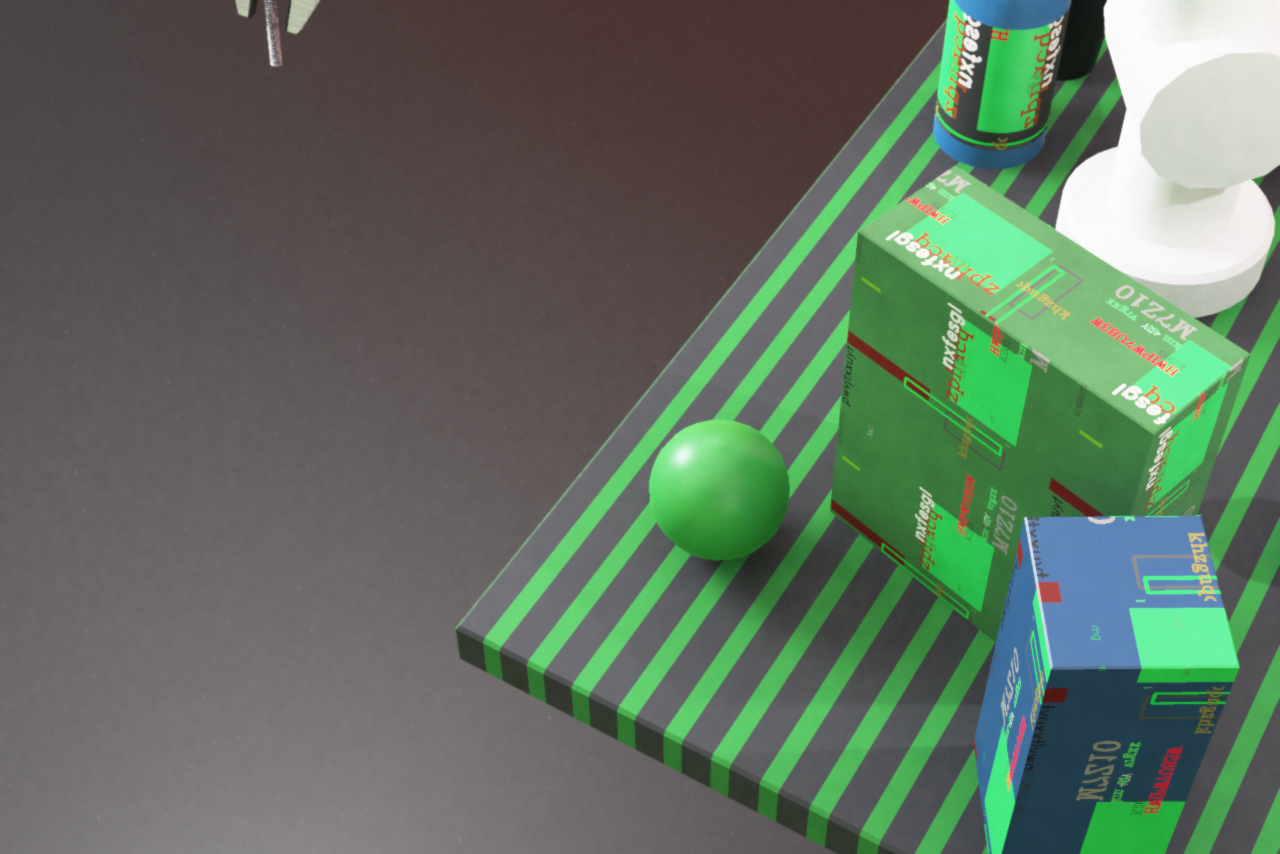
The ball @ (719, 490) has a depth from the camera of 0.91 m.
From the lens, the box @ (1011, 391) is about 0.80 m away.
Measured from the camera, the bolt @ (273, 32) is 0.97 m away.
